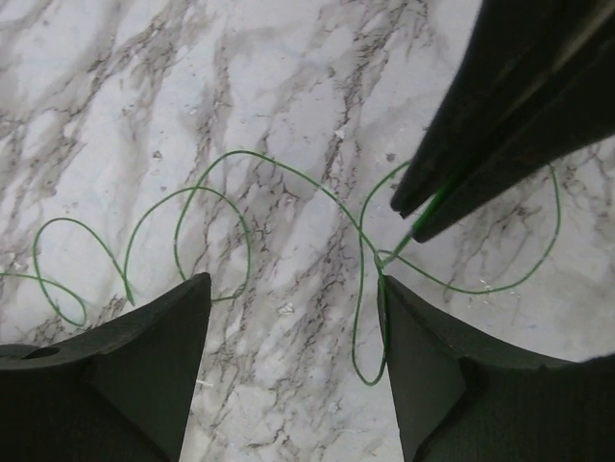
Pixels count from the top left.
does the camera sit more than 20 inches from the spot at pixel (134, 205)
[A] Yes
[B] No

[B] No

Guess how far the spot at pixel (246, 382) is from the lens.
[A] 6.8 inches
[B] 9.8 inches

[B] 9.8 inches

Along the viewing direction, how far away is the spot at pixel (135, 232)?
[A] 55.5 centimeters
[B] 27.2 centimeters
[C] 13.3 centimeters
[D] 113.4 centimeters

[B] 27.2 centimeters

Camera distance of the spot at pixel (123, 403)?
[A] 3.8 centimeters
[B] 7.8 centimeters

[B] 7.8 centimeters

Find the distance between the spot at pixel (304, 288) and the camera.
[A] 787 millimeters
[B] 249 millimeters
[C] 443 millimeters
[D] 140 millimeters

[B] 249 millimeters

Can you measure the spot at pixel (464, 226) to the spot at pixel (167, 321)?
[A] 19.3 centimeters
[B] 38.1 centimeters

[A] 19.3 centimeters

